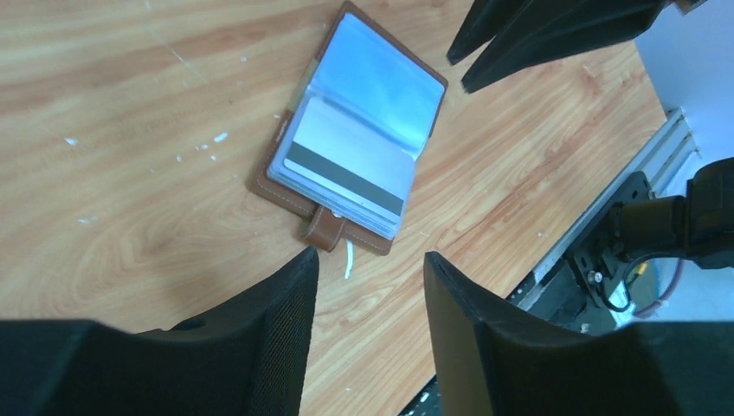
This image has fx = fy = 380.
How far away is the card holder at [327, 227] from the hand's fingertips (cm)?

Something like 8.6 cm.

